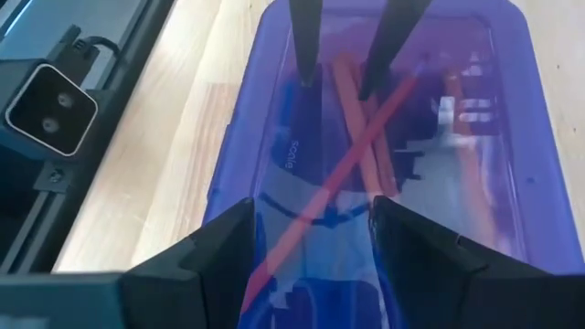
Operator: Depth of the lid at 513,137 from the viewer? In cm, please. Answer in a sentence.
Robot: The distance between the camera and the lid at 513,137 comes out to 16.4 cm.
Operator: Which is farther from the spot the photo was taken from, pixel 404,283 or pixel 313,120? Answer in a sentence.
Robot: Between pixel 313,120 and pixel 404,283, the one that lies farther from the camera is pixel 313,120.
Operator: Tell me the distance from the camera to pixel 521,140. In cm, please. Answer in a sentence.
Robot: Pixel 521,140 sits 16.2 cm from the camera.
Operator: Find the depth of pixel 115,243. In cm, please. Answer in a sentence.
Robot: Seen from the camera, pixel 115,243 lies at a depth of 16.9 cm.
